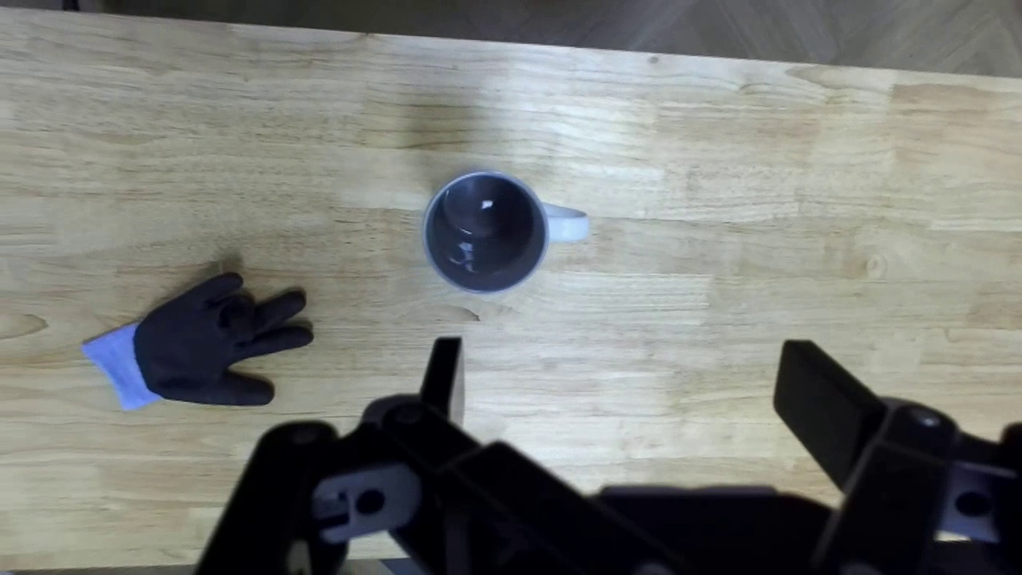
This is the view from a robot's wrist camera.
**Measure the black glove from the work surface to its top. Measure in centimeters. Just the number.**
2.3

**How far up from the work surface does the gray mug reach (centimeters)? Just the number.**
12.7

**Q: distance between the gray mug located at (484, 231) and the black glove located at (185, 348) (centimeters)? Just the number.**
27.6

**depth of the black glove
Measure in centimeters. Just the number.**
50.6

